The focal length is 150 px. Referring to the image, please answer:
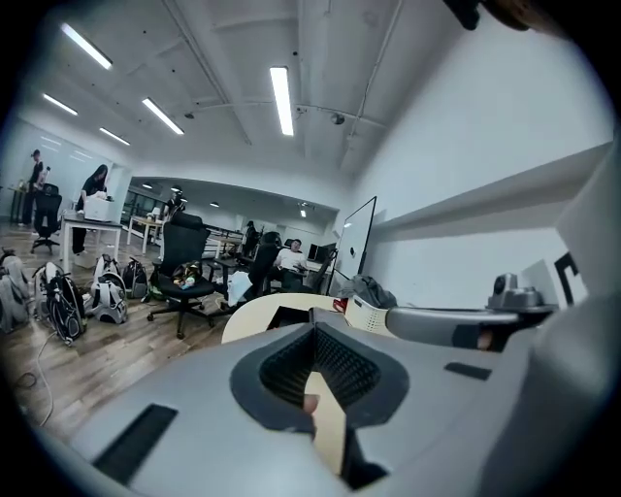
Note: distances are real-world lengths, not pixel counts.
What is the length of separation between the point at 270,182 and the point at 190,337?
3233 mm

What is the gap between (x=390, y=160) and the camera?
141.0 cm

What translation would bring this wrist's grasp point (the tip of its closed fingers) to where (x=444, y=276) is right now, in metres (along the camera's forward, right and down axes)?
(0.547, 0.750, 0.101)

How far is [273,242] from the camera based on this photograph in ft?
4.79

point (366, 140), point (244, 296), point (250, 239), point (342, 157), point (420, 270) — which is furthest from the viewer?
point (250, 239)

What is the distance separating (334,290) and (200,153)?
489.9 cm

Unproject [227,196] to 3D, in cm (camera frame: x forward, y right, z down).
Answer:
(387.2, -251.0, -156.8)

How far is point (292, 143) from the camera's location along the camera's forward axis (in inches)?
113.34

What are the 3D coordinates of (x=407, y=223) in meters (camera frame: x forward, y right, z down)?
(1.149, 0.839, -0.224)

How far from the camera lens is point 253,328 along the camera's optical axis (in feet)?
1.41

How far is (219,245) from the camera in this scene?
3102mm

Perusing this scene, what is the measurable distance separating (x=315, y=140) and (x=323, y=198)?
123.4 centimetres

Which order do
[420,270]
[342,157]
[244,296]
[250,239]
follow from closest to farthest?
[420,270] < [244,296] < [342,157] < [250,239]

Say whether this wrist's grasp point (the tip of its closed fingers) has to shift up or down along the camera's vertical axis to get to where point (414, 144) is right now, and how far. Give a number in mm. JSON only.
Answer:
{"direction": "up", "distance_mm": 970}

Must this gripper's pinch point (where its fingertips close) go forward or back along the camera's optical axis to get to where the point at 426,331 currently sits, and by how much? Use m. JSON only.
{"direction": "back", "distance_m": 0.026}

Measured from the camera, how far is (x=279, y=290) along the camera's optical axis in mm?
1982

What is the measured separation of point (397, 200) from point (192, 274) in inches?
80.33

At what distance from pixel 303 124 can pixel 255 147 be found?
1.62 m

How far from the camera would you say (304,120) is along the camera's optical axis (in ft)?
6.70

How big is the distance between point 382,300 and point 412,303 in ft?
1.33

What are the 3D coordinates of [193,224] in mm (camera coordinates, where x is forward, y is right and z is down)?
(1396, -1352, -280)

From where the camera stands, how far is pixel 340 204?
3179mm

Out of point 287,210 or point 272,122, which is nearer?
point 272,122

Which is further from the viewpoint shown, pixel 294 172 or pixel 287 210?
pixel 287 210

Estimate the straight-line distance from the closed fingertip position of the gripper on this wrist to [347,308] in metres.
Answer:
0.63

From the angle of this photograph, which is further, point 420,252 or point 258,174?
point 258,174

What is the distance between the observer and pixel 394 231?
133.4cm
